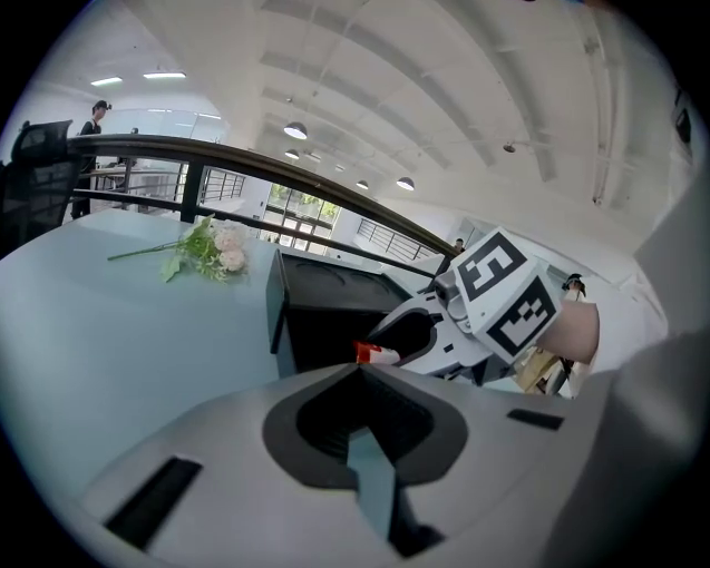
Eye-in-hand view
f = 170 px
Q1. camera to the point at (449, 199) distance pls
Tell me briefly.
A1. Somewhere near 4222 millimetres.

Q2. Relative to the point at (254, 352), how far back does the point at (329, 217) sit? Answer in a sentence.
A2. It's 5946 millimetres farther away.

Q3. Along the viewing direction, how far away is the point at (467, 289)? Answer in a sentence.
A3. I'd say 121 millimetres.

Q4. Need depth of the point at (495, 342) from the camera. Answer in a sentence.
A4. That's 92 millimetres.

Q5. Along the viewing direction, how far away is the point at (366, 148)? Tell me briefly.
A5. Somewhere near 4628 millimetres.

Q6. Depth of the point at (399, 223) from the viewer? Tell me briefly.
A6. Roughly 765 millimetres from the viewpoint.

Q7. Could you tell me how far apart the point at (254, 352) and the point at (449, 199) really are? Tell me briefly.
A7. Around 5581 millimetres.

